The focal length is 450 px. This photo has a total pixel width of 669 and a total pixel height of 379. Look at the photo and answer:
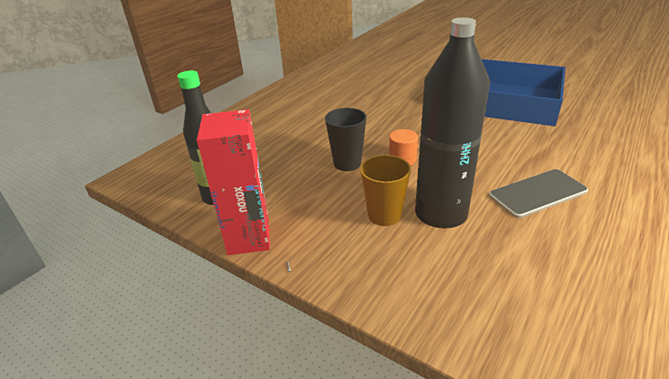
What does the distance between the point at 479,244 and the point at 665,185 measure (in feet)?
1.246

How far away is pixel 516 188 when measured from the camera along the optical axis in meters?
0.792

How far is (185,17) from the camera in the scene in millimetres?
2598

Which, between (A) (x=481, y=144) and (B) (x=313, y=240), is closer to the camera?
(B) (x=313, y=240)

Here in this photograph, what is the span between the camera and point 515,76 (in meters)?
1.137

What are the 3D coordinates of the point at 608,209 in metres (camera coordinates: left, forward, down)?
(-0.452, 0.747, 0.033)

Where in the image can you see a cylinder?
(404, 145)

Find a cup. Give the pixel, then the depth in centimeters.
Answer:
(385, 193), 69.0 centimeters

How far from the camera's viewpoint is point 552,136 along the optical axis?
3.099 ft

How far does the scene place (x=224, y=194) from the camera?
635 mm

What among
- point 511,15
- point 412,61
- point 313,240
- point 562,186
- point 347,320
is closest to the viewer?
point 347,320

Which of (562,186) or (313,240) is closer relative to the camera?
(313,240)

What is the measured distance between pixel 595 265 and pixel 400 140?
0.383 meters

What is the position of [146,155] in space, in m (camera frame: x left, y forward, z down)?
(0.399, 0.965, -0.072)

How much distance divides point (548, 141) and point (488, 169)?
17.4 cm

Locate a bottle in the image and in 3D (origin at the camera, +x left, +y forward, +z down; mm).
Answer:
(451, 129), at (-162, 625, -82)

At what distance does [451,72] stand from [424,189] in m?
0.192

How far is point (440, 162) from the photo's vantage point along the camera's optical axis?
0.660 metres

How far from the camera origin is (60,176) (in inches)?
85.48

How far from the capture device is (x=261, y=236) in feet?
2.258

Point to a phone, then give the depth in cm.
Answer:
(537, 193), 77.7 cm
